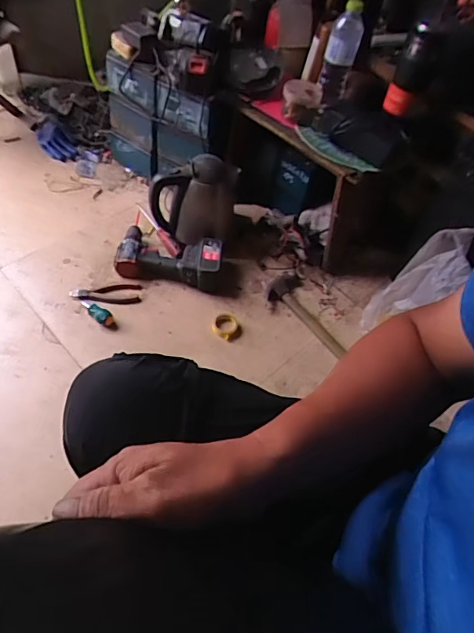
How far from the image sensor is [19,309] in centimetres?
102.5

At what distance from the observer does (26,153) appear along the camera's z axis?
1351mm

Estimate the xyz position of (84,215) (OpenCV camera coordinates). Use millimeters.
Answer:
(-402, -265, 1232)

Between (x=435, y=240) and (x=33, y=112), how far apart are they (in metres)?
1.243

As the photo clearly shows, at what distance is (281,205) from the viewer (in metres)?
1.289

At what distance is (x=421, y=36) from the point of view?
39.59 inches

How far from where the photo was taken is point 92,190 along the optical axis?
1.302 metres

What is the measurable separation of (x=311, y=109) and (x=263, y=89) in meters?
0.139

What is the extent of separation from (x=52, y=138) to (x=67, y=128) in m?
0.068

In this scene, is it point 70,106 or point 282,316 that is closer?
point 282,316

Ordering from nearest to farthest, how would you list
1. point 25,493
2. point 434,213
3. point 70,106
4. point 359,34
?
point 25,493
point 359,34
point 434,213
point 70,106

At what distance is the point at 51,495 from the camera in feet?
2.676

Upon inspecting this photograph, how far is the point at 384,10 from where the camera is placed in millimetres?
1217

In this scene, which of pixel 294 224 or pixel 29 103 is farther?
pixel 29 103

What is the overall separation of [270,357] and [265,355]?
1.2 cm

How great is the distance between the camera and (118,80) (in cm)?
120.1

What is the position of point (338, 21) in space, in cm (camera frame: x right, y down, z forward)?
(22.8, -66.1, 105.0)

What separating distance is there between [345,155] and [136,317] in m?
0.599

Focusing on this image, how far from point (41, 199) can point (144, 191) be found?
27.4cm

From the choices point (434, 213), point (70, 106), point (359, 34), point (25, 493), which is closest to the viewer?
point (25, 493)

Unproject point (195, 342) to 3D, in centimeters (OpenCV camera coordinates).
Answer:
(-9.2, 5.8, 102.8)

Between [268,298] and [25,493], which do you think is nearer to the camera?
[25,493]

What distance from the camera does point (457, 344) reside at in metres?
0.372
